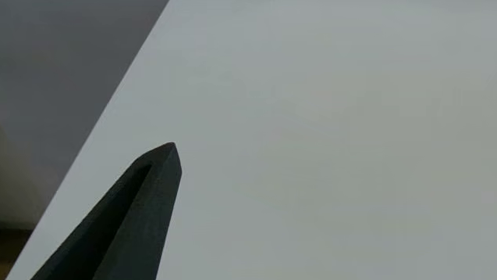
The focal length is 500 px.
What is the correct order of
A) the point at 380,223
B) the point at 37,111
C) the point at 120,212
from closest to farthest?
the point at 120,212, the point at 380,223, the point at 37,111

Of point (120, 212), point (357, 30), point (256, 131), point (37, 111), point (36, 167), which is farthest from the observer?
point (36, 167)

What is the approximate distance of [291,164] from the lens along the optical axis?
442 millimetres

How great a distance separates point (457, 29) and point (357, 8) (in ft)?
0.428

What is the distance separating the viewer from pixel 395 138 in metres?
0.457

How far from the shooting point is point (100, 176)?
0.450 m

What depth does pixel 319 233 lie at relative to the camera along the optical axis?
383mm

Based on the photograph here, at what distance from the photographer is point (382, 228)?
0.381 meters

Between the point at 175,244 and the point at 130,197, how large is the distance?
0.957 ft

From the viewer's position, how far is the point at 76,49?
0.867 m

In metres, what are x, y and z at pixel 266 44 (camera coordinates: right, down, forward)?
(0.023, -0.108, 0.595)

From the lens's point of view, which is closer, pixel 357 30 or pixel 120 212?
pixel 120 212

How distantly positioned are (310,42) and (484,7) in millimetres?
252

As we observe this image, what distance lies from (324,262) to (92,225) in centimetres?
28.8

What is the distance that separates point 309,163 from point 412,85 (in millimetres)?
164

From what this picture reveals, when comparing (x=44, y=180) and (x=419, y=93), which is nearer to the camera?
(x=419, y=93)

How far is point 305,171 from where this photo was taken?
434 millimetres

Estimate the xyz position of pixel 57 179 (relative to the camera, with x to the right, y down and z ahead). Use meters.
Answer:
(-0.387, 0.085, 1.124)

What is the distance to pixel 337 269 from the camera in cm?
35.7

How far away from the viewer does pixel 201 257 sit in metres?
0.376

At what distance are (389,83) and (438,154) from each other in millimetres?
116

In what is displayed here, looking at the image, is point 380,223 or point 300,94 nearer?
point 380,223

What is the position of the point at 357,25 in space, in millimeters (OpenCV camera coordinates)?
(136, -141, 620)
